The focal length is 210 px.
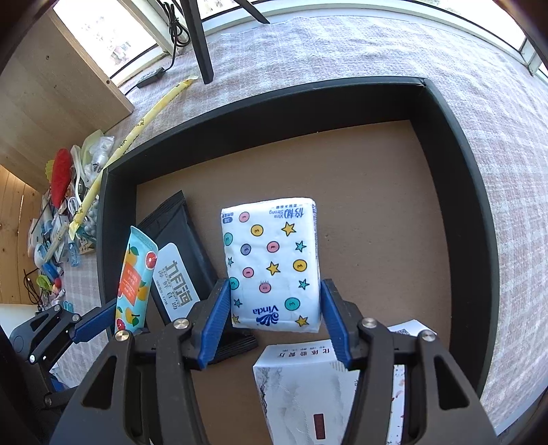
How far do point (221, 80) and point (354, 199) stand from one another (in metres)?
0.193

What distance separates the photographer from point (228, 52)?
20.3cm

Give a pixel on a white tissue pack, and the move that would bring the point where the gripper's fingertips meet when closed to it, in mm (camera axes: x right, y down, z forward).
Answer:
[272,263], offset (-2, -19, -24)

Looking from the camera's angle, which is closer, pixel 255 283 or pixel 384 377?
pixel 384 377

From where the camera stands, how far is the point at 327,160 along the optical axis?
0.152 m

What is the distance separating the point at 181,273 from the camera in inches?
5.98

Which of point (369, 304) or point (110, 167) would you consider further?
point (110, 167)

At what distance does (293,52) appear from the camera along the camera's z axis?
178 mm

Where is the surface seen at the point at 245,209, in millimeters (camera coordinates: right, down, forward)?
(-15, -10, 111)

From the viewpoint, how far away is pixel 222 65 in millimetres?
199

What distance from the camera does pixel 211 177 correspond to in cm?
17.3

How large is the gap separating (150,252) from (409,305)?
174mm

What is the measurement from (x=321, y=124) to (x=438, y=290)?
0.515ft

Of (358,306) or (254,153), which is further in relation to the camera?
(254,153)

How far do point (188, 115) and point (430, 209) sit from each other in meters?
0.248

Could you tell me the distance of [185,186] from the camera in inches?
7.02

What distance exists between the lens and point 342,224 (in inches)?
5.62

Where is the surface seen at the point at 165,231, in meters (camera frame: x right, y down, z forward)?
(-0.092, 0.003, 0.162)
